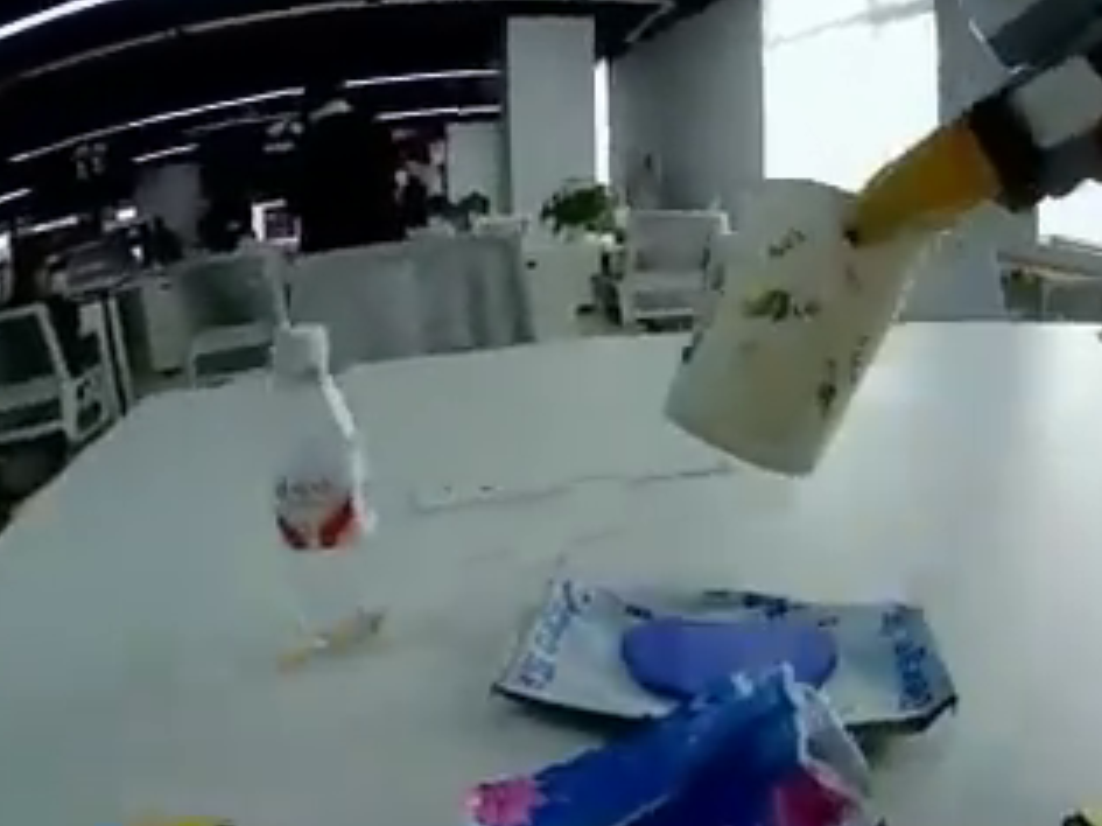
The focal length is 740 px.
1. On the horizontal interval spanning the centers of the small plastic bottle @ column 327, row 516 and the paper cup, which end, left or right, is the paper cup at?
Right
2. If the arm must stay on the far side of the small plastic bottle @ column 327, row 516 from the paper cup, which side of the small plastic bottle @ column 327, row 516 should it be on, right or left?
Left
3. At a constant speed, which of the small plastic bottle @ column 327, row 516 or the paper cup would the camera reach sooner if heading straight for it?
The paper cup
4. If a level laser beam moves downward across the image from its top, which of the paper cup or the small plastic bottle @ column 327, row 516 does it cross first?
The paper cup
